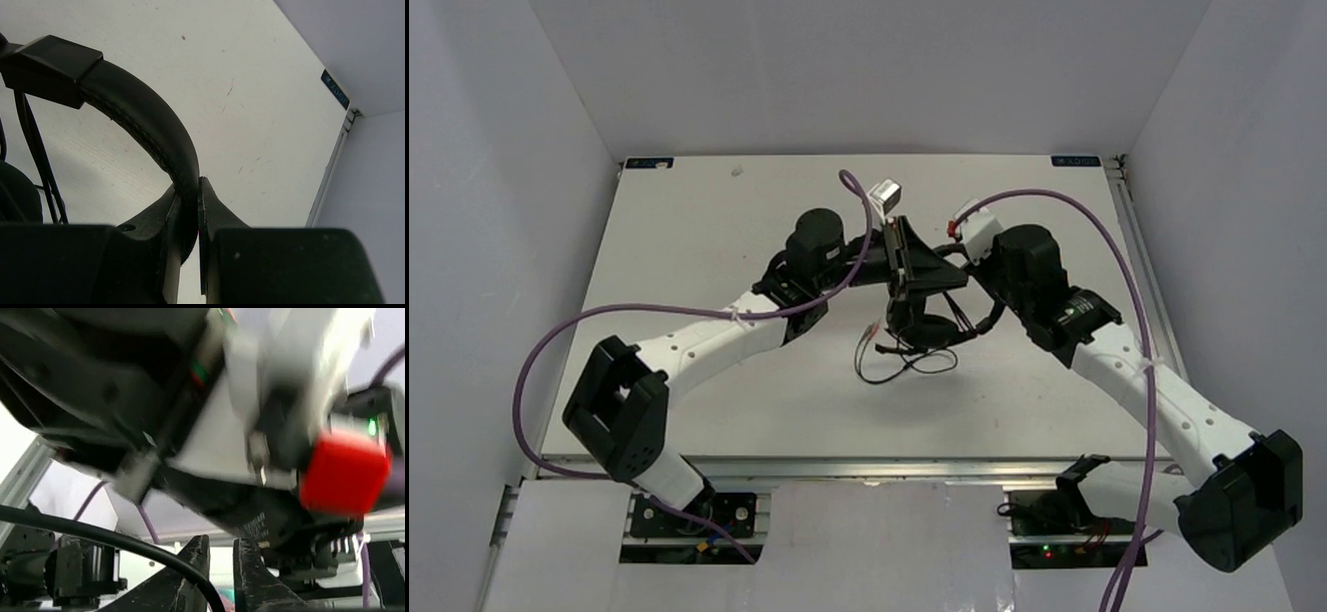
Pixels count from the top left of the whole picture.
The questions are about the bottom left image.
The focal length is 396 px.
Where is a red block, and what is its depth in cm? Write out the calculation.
Location: (345, 472)
Endpoints: (330, 512), (362, 433)
Apparent size = √((362 − 330)² + (512 − 433)²) = 85 px
True size ≈ 2.2 cm
Depth = focal length × true size ÷ apparent size = 396 × 2.2 ÷ 85 = 10.2 cm
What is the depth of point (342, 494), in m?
0.099
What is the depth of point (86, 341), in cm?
14.1
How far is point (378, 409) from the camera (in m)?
0.173
